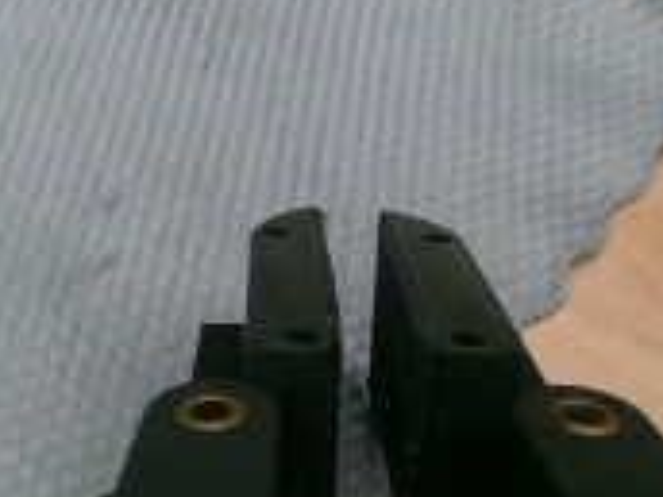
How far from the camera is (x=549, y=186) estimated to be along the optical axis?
13.2 centimetres

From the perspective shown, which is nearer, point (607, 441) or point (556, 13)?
point (607, 441)

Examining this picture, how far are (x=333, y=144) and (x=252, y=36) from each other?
27 millimetres

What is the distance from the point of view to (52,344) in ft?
0.38

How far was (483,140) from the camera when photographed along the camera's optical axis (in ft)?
0.45

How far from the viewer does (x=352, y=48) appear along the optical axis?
0.15m

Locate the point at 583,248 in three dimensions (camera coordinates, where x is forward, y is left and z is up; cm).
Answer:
(12.7, -3.7, 0.0)

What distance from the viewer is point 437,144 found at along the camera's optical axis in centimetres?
13.6

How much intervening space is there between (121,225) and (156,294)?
0.045 ft

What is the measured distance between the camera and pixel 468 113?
13.9 centimetres

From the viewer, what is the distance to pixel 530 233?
12.8 cm

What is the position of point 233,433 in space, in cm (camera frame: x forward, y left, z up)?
(6.5, 0.8, -1.4)

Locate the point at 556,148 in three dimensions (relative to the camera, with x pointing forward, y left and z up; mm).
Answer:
(136, -36, 16)

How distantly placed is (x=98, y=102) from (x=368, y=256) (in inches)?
2.08

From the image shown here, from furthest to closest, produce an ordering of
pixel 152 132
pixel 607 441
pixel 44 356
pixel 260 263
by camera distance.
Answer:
pixel 152 132 > pixel 44 356 > pixel 260 263 > pixel 607 441

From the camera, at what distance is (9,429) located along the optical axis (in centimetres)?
10.9

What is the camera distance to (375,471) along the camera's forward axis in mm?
100

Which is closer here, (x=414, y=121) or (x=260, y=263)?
(x=260, y=263)

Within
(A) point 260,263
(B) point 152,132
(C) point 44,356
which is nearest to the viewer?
(A) point 260,263

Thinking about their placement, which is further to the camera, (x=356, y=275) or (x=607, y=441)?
(x=356, y=275)

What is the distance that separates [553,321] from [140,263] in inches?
2.36

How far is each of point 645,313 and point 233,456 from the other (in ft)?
0.26

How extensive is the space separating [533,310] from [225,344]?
0.173 feet
